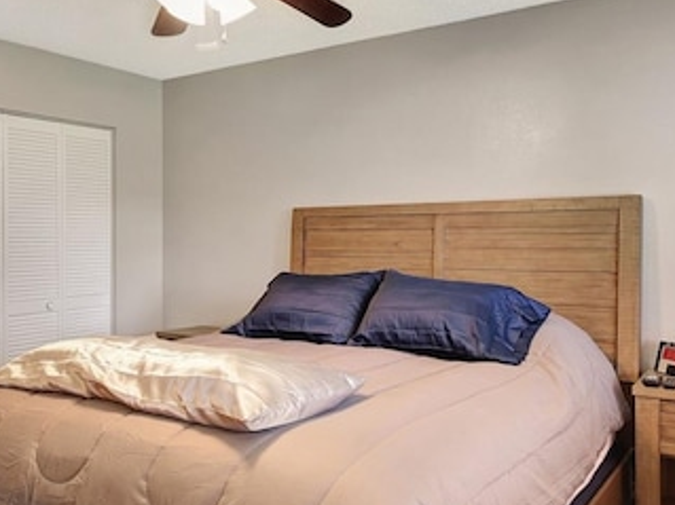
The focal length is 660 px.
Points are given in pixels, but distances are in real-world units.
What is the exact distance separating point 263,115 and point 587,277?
2255 mm

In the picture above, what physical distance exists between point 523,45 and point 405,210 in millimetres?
1041

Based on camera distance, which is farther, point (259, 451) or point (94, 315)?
point (94, 315)

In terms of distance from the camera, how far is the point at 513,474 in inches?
69.2

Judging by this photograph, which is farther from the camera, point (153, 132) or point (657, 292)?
point (153, 132)

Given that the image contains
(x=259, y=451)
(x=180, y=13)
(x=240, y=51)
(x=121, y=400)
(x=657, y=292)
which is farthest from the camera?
(x=240, y=51)

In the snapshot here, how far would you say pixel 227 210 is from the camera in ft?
14.5

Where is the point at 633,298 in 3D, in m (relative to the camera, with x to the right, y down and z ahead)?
(1.30, 0.20, 2.90)

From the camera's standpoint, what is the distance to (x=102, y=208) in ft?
14.4

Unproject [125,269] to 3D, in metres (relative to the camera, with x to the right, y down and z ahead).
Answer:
(-1.44, 0.11, 4.53)

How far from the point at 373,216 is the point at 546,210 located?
0.98 m

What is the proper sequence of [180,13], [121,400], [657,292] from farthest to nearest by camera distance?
[657,292], [180,13], [121,400]

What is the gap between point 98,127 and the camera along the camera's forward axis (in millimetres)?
4329

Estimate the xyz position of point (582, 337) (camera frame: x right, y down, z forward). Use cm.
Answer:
(105, 36, 283)

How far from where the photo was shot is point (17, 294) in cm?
392

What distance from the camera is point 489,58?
335cm

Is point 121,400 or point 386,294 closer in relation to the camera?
point 121,400

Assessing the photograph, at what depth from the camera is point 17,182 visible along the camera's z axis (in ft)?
12.8

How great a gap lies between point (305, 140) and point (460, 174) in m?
1.07

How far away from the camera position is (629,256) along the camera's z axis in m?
2.92

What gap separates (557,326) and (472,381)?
0.77m

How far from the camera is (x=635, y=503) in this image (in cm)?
265

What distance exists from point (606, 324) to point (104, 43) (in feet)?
10.2
